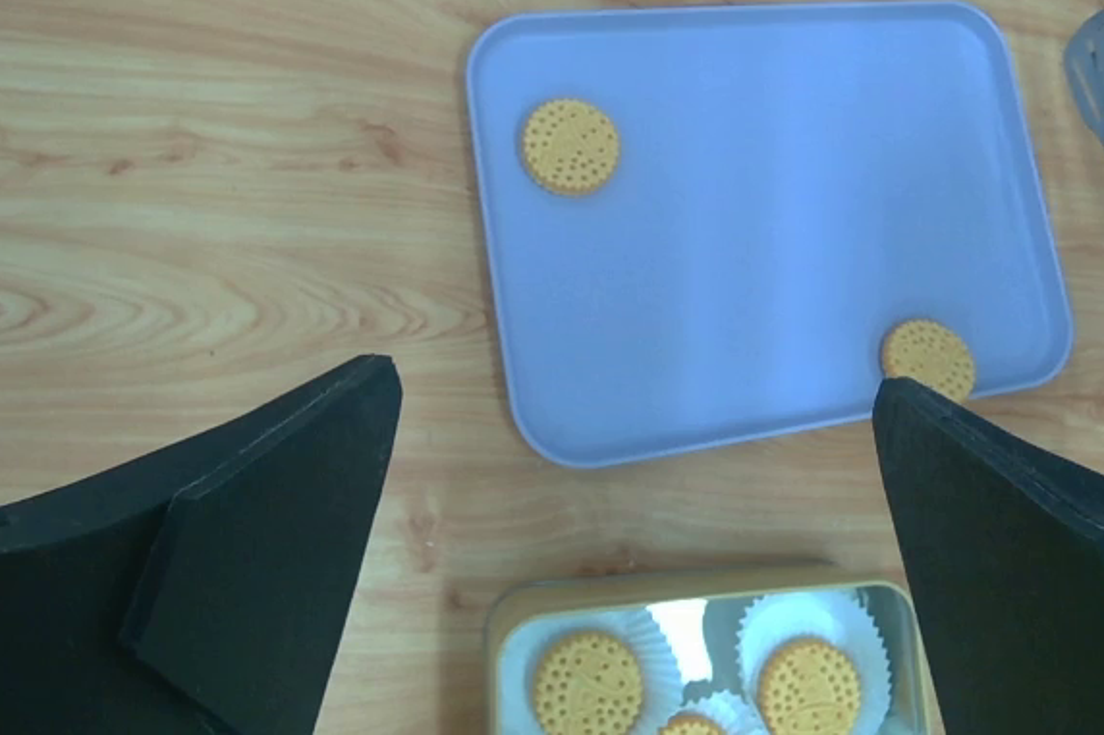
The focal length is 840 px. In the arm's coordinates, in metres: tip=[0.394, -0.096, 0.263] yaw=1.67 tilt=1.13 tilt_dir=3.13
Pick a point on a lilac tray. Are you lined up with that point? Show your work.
Lilac tray: at (817, 209)
Where the gripper would land if lowered vertically: (509, 445)
Gap right in the image ≈ 0.152 m
Gap up in the image ≈ 0.128 m
Image right, in the arm's axes = (cos(yaw), sin(yaw)) = (cos(1.67), sin(1.67)) = (-0.099, 0.995)
Image up, in the arm's axes = (-sin(yaw), cos(yaw)) = (-0.995, -0.099)
Move = gap right × image right + gap up × image up = 0.152 × (-0.099, 0.995) + 0.128 × (-0.995, -0.099) = (-0.142, 0.139) m
Target = tip + move = (0.394, -0.096) + (-0.142, 0.139) = (0.252, 0.043) m
Distance to move = √((-0.142)² + 0.139²) = 0.199 m
Lined up (within 0.02 m)? 0.199 ≥ 0.02, so no
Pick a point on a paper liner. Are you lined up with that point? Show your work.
Paper liner: at (817, 614)
Where the gripper would land if lowered vertically: (509, 445)
Gap right in the image ≈ 0.137 m
Gap up in the image ≈ -0.070 m
Image right, in the arm's axes = (cos(yaw), sin(yaw)) = (cos(1.67), sin(1.67)) = (-0.099, 0.995)
Image up, in the arm's axes = (-sin(yaw), cos(yaw)) = (-0.995, -0.099)
Move = gap right × image right + gap up × image up = 0.137 × (-0.099, 0.995) + (-0.070) × (-0.995, -0.099) = (0.056, 0.143) m
Target = tip + move = (0.394, -0.096) + (0.056, 0.143) = (0.450, 0.047) m
Distance to move = √(0.056² + 0.143²) = 0.154 m
Lined up (within 0.02 m)? 0.154 ≥ 0.02, so no
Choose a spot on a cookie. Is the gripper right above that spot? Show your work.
Cookie: at (589, 678)
Where the gripper would land if lowered vertically: (509, 445)
Gap right in the image ≈ 0.039 m
Gap up in the image ≈ -0.097 m
Image right, in the arm's axes = (cos(yaw), sin(yaw)) = (cos(1.67), sin(1.67)) = (-0.099, 0.995)
Image up, in the arm's axes = (-sin(yaw), cos(yaw)) = (-0.995, -0.099)
Move = gap right × image right + gap up × image up = 0.039 × (-0.099, 0.995) + (-0.097) × (-0.995, -0.099) = (0.093, 0.048) m
Target = tip + move = (0.394, -0.096) + (0.093, 0.048) = (0.487, -0.048) m
Distance to move = √(0.093² + 0.048²) = 0.105 m
Lined up (within 0.02 m)? 0.105 ≥ 0.02, so no
